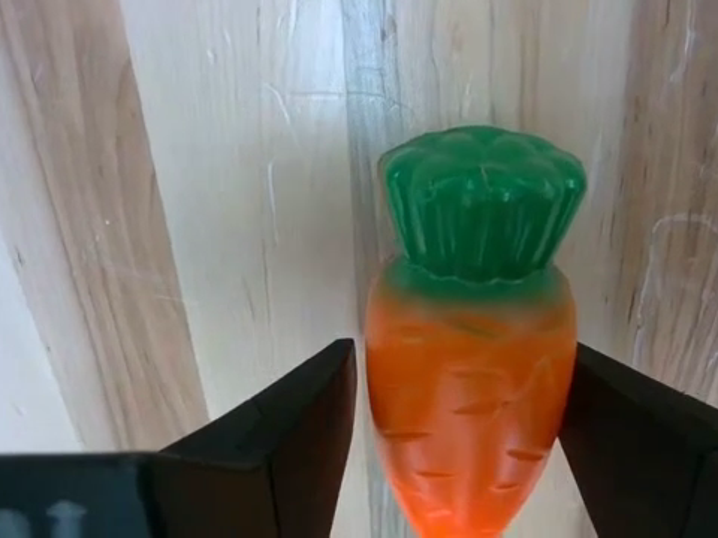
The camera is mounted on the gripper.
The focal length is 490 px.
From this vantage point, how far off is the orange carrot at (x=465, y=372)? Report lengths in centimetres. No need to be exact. 8 cm
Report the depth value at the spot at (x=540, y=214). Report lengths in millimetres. 76 mm
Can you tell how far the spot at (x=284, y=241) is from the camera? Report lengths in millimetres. 112 mm
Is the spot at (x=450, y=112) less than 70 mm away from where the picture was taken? no
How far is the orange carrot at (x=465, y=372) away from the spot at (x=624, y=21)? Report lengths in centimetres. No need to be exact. 7 cm
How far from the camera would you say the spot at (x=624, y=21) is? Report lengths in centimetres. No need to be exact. 8 cm
